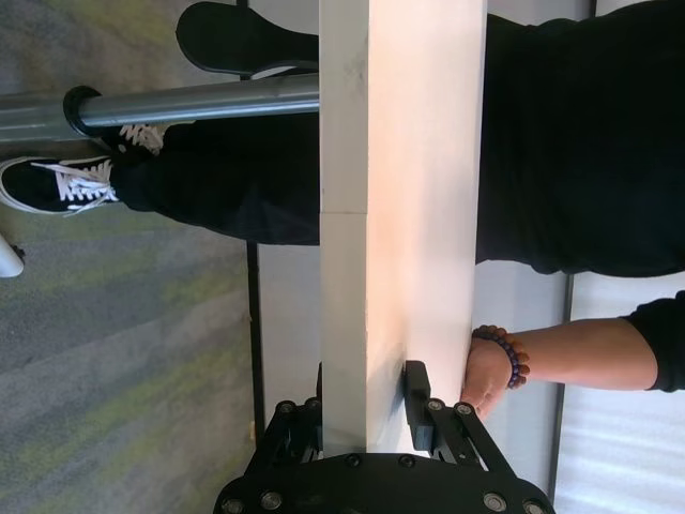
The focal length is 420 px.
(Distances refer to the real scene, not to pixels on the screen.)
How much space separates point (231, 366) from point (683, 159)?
1.289m

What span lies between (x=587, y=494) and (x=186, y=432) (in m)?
1.136

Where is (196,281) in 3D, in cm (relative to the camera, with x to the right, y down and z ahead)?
(-42.1, 6.2, 121.6)

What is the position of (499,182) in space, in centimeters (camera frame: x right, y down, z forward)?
(21.5, -10.5, 57.7)

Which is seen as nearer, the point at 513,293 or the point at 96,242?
the point at 96,242

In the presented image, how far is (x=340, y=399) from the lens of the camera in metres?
0.125

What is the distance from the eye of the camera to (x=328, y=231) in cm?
11.9

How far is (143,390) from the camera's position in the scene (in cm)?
105.4

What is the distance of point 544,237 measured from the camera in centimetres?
57.5

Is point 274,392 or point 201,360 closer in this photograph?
point 201,360

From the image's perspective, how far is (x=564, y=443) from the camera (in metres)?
1.157

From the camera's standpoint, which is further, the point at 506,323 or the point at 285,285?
the point at 285,285

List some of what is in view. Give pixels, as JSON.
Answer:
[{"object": "tabletop", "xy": [401, 214]}]

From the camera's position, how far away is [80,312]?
88.4cm

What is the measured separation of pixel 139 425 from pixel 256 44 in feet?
3.555

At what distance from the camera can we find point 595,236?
0.535m

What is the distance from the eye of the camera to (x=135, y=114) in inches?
15.25

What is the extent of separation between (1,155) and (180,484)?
0.951m
